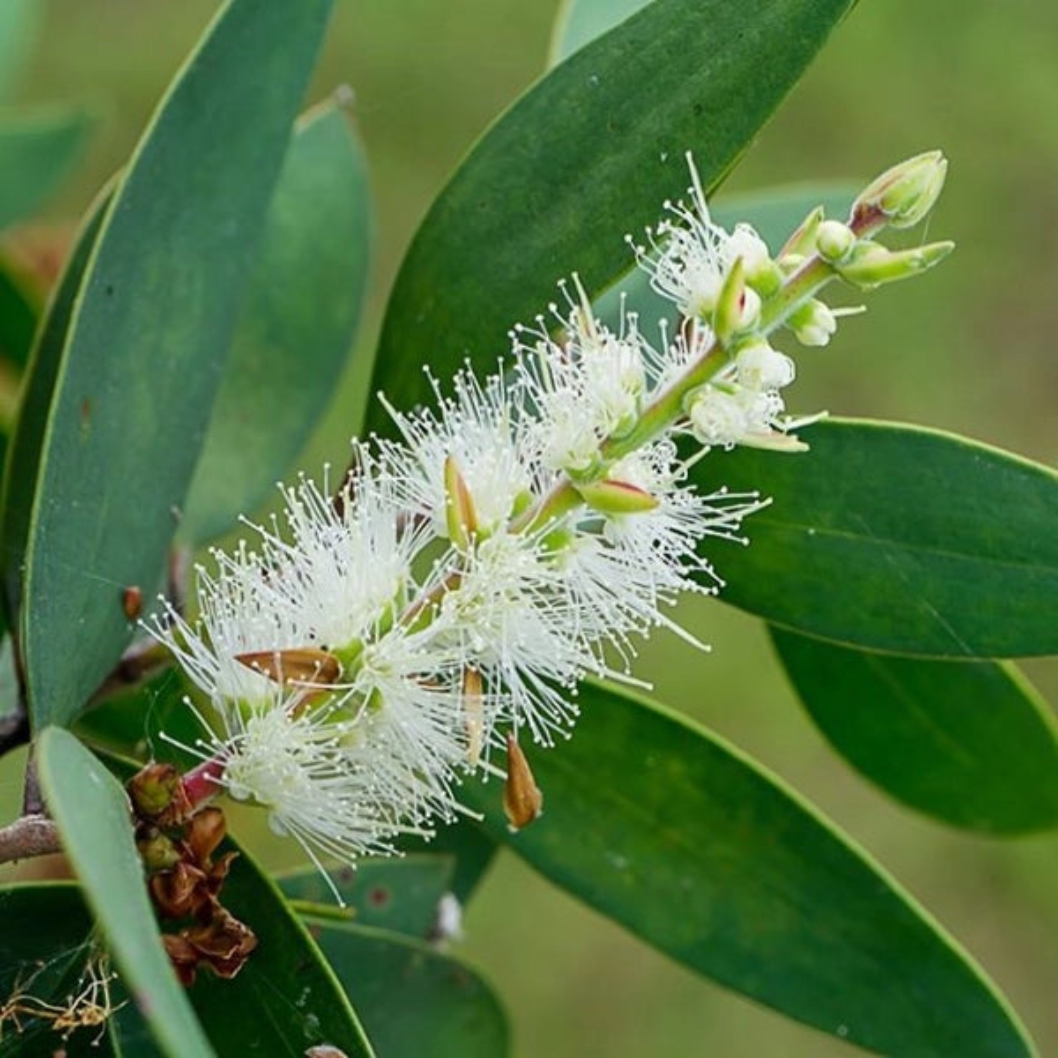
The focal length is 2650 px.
Question: What distance is the narrow lanceolate leaf near [748, 887] from the camera at? Give it in cm. A rough figure will do. Format: JSON
Answer: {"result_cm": 25}

Question: How broad is the narrow lanceolate leaf near [748, 887]? Give it in cm. A rough figure will do. Format: JSON
Answer: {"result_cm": 2}

Question: Let me check the distance from the narrow lanceolate leaf near [748, 887] to the unopened flower bud near [891, 263]. Give it in cm. A rough figure will do. Format: JSON
Answer: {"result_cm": 7}

Question: please estimate depth for the unopened flower bud near [891, 263]
Give it in cm. A rough figure will do. Format: JSON
Answer: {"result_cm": 20}

